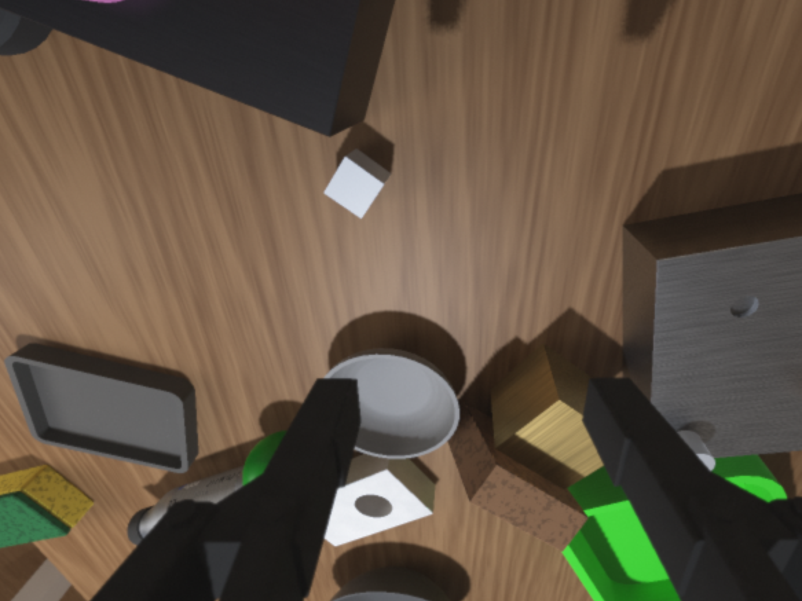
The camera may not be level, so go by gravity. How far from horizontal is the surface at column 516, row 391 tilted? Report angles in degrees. Around 90 degrees.
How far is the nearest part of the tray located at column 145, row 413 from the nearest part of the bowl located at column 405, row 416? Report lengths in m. Around 0.108 m.
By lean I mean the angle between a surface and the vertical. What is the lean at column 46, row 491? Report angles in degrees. Around 0 degrees.
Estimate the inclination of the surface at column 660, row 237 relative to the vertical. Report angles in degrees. Around 0 degrees.
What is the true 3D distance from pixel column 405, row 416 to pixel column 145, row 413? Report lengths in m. Around 0.209 m.
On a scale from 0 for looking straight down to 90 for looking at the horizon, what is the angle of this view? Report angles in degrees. Around 32 degrees.
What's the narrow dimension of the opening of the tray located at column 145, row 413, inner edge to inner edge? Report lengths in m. Around 0.086 m.
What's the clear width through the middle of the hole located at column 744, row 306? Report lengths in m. Around 0.012 m.
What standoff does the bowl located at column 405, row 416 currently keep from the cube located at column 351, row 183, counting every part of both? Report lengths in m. Around 0.085 m.
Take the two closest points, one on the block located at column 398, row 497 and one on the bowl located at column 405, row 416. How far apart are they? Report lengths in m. Around 0.015 m.
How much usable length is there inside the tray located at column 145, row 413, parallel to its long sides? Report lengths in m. Around 0.116 m.
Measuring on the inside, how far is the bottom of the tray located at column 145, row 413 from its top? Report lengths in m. Around 0.010 m.
